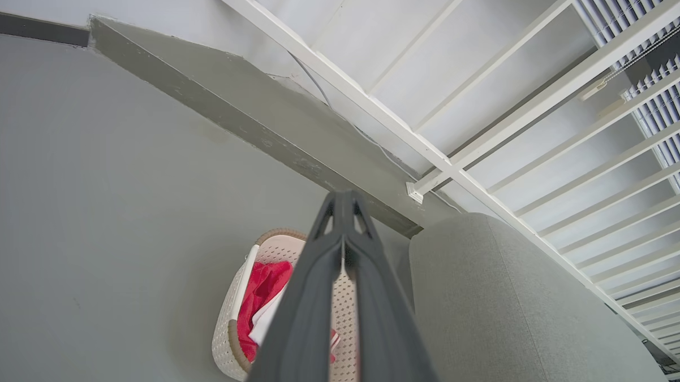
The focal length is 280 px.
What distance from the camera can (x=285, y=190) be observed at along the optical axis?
2.401ft

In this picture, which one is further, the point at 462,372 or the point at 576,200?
the point at 576,200

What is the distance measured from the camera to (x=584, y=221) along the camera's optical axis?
3.652 ft

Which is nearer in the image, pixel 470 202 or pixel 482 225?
pixel 482 225

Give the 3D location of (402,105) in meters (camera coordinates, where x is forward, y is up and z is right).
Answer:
(1.042, 0.325, 0.235)

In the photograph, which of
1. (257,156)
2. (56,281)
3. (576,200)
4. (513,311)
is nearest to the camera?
(56,281)

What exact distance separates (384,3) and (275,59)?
38.7 centimetres

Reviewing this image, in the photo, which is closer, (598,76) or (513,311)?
(513,311)

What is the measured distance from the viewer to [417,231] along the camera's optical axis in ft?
3.126

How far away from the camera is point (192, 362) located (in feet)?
1.339

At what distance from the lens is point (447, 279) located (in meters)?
0.607

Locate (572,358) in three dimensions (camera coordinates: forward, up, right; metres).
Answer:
(0.457, -0.283, 0.390)

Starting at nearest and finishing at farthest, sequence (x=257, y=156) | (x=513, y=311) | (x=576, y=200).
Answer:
(x=513, y=311), (x=257, y=156), (x=576, y=200)

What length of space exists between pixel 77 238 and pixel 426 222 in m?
0.914

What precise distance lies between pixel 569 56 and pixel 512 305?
860 mm

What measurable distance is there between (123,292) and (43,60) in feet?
1.655

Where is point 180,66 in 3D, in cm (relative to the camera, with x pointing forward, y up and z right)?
(63.2, 29.7, -38.0)

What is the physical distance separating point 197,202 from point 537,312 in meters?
0.678

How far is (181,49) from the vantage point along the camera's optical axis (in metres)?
0.668

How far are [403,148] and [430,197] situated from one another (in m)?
0.230

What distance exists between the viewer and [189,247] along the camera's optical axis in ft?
1.630

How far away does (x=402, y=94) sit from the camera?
3.333 ft

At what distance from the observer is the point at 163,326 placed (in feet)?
1.340
